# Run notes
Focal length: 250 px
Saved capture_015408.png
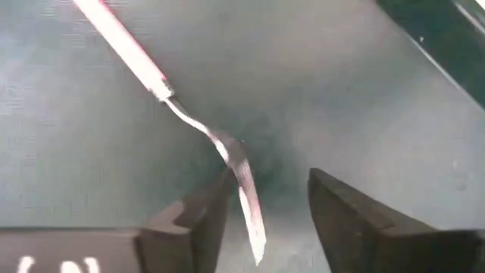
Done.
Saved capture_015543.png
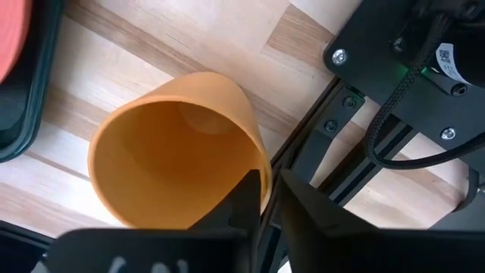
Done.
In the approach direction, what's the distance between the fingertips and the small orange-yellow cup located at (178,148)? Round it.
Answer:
6 cm ahead.
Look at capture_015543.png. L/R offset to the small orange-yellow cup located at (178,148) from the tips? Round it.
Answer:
About 5 cm left, I think.
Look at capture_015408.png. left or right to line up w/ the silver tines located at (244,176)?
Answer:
Looks like left.
